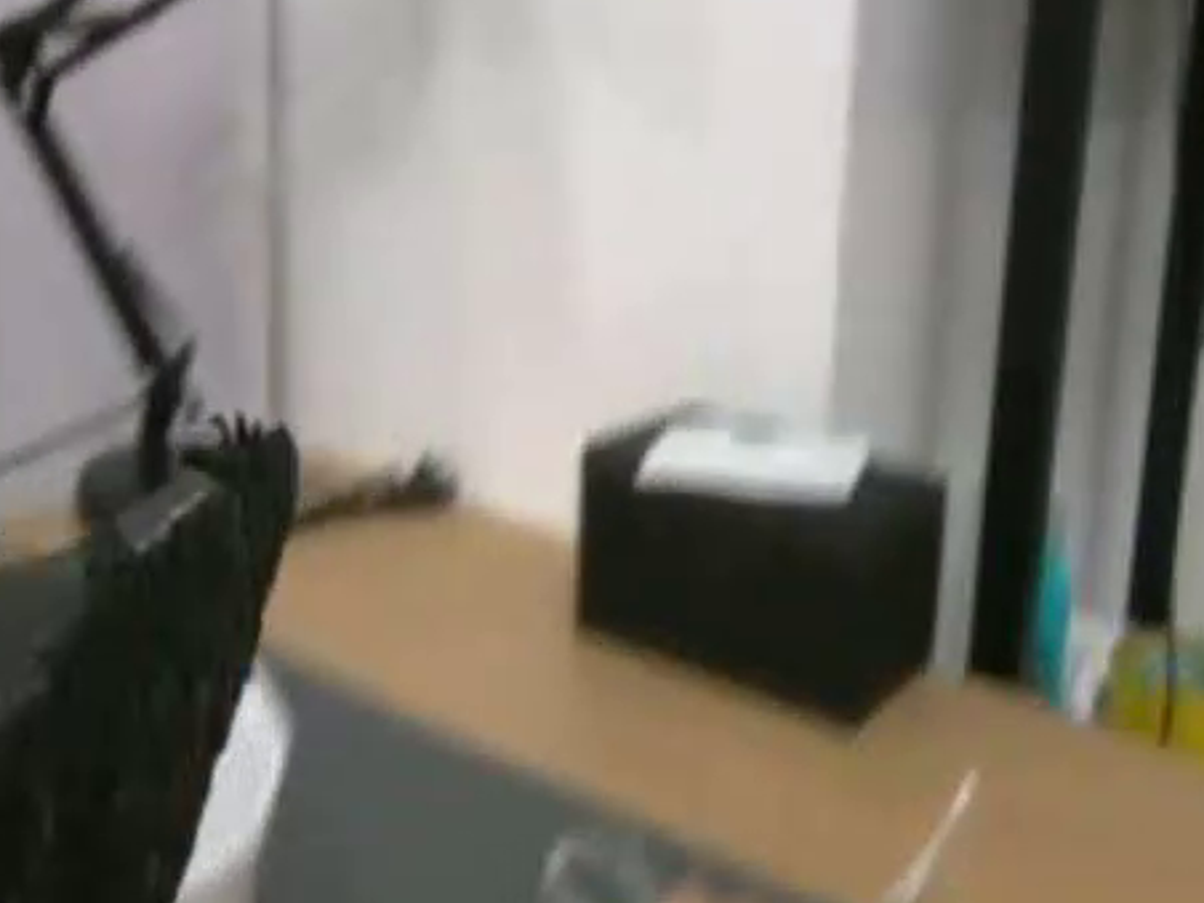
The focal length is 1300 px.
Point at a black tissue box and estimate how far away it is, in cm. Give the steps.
Pixel: (805, 600)
Opposite edges: (581, 513), (933, 610)
Apparent span = sqrt((933 - 581)^2 + (610 - 513)^2) = 365 px
Physical span: about 22.3 cm
Distance = focal length * physical span / apparent span = 1300 * 22.3 / 365 = 79.4 cm
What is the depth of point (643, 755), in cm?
70.8
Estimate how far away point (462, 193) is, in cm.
100.3
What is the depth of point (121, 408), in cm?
118.6
